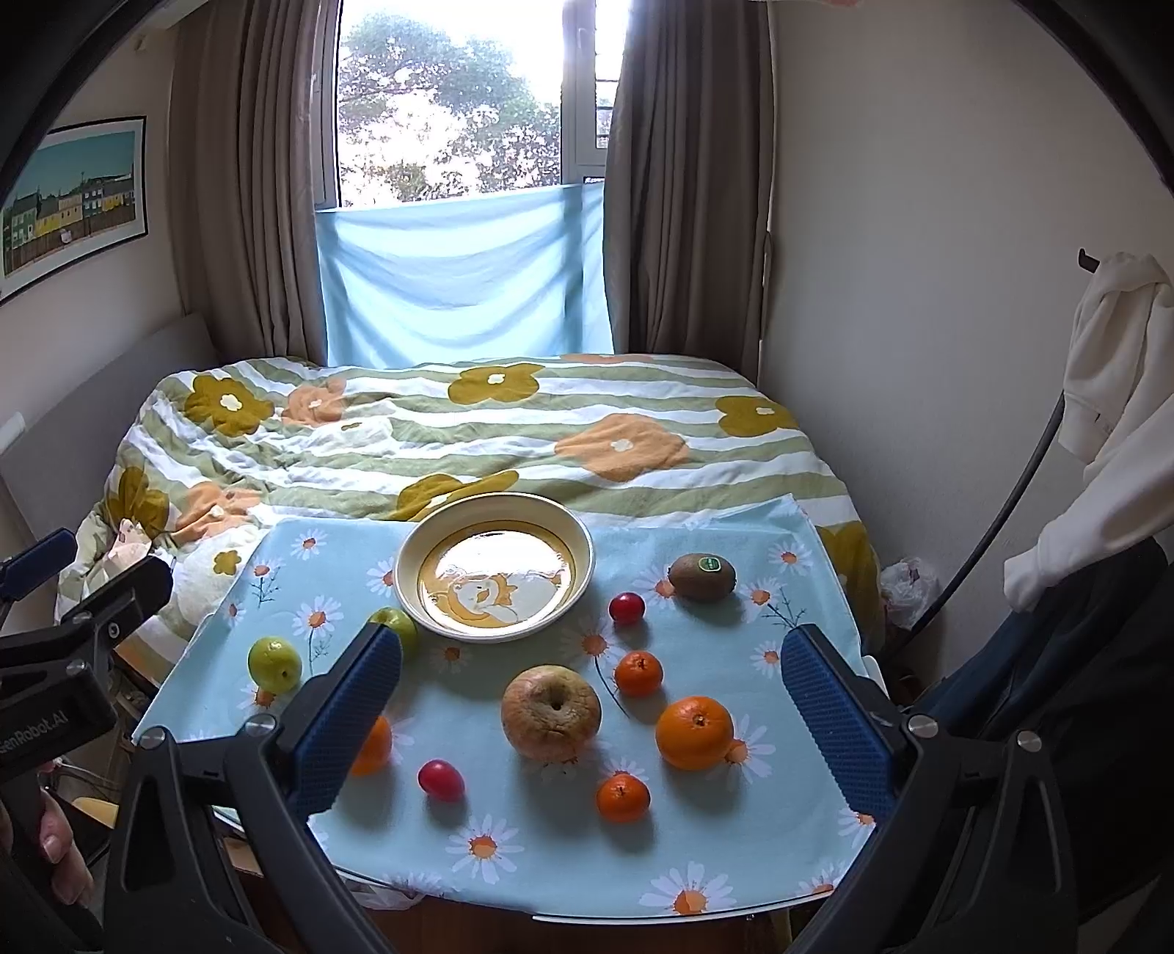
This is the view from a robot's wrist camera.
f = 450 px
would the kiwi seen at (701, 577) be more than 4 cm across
yes
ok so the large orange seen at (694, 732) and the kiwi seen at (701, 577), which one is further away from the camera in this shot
Between the kiwi seen at (701, 577) and the large orange seen at (694, 732), the one that lies farther from the camera is the kiwi.
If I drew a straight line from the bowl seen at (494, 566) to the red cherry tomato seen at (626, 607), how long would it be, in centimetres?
Measured in 3D, the distance from the bowl seen at (494, 566) to the red cherry tomato seen at (626, 607) is 14.8 cm.
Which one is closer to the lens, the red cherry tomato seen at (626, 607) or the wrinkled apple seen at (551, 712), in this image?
Looking at the red cherry tomato seen at (626, 607) and the wrinkled apple seen at (551, 712), what sits nearer the lens is the wrinkled apple.
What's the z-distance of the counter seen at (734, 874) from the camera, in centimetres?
Looking through the camera, the counter seen at (734, 874) is about 22.0 cm away.
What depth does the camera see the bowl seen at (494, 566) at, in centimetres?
The camera sees the bowl seen at (494, 566) at a depth of 45.9 cm.
